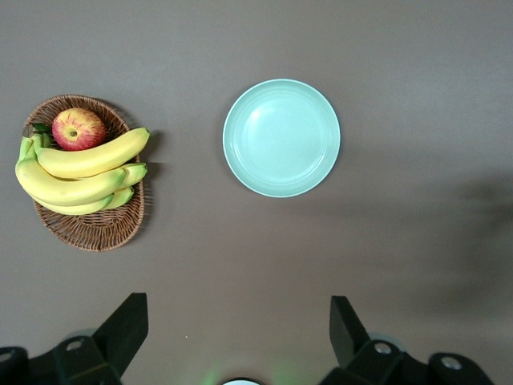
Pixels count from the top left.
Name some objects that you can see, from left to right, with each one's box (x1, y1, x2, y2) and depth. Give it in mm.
- yellow banana: [15, 145, 126, 206], 477 mm
- brown wicker basket: [24, 95, 144, 252], 590 mm
- yellow banana: [32, 193, 115, 216], 497 mm
- yellow banana: [33, 128, 150, 178], 485 mm
- red apple: [52, 107, 106, 151], 485 mm
- yellow banana: [102, 187, 134, 210], 528 mm
- yellow banana: [119, 163, 147, 189], 508 mm
- turquoise plate: [223, 79, 341, 197], 547 mm

